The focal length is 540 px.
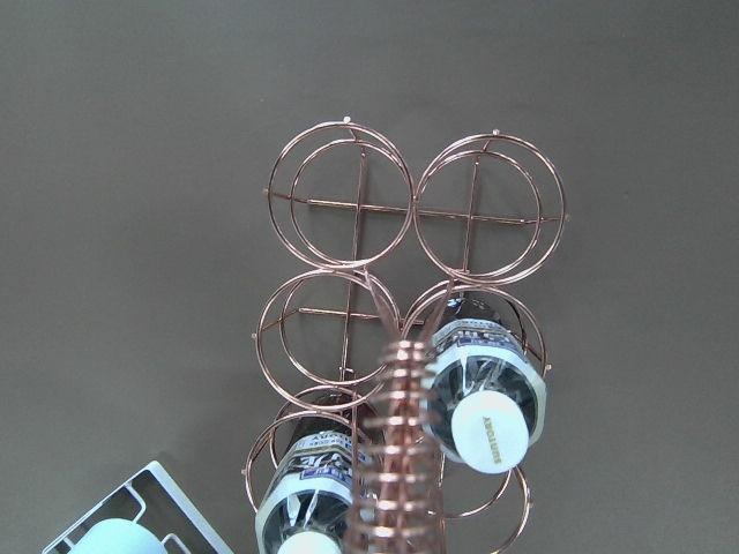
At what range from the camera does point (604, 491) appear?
0.420 meters

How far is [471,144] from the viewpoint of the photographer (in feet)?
1.329

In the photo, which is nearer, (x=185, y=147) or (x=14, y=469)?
(x=185, y=147)

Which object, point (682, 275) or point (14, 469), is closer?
point (682, 275)

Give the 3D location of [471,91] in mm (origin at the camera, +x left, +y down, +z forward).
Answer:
(-76, -141, 401)

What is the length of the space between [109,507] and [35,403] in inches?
4.16

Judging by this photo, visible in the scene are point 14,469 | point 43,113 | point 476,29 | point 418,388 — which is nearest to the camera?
point 418,388

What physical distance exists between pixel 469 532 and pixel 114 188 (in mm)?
393

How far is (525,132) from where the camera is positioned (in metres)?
0.401

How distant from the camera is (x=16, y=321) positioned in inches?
17.29

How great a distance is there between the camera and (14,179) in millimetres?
429

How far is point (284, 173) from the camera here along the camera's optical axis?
41.6 centimetres

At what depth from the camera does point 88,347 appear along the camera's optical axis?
437 mm

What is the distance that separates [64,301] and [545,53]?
42.2 centimetres

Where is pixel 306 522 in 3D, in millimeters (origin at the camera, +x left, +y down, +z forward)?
(34, 128, 284)

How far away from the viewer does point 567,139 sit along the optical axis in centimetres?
40.0

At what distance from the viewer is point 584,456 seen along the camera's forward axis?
419 mm

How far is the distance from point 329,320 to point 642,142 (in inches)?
10.63

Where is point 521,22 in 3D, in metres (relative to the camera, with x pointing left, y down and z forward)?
(-0.111, -0.190, 0.395)

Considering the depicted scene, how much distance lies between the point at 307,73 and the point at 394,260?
0.513 ft

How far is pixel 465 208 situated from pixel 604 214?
4.06 inches

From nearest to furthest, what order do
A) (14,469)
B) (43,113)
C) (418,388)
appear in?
(418,388) → (43,113) → (14,469)
